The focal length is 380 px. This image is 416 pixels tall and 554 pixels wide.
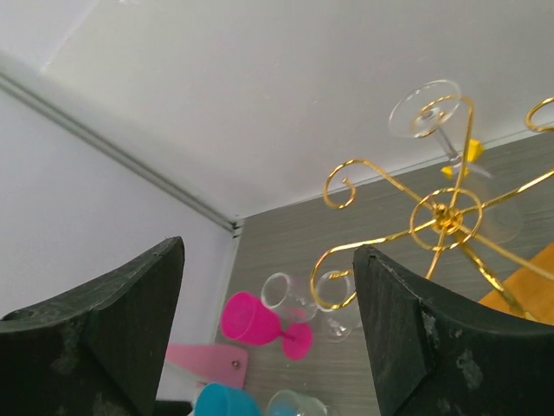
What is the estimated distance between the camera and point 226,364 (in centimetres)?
75.7

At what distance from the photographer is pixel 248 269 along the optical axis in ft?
3.107

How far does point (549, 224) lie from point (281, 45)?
0.483 meters

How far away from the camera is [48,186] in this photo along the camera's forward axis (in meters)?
0.773

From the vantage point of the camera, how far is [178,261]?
0.145 metres

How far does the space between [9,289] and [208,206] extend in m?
0.503

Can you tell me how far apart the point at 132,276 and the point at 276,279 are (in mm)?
513

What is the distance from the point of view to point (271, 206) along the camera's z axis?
100.8 cm

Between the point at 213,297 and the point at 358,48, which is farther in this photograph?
the point at 213,297

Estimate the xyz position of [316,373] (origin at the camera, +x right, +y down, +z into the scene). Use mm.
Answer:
(71, 297, 672)

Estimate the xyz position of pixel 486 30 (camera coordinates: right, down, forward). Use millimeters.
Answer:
(293, -248, 523)

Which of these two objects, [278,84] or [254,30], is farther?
[278,84]

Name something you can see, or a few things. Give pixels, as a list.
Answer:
- wine glass rack [445, 217]

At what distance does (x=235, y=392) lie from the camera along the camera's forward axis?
0.585m

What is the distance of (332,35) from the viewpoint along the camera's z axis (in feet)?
1.872

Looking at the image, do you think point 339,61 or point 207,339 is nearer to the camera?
point 339,61

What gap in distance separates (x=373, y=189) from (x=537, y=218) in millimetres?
312

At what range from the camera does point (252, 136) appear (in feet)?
2.588
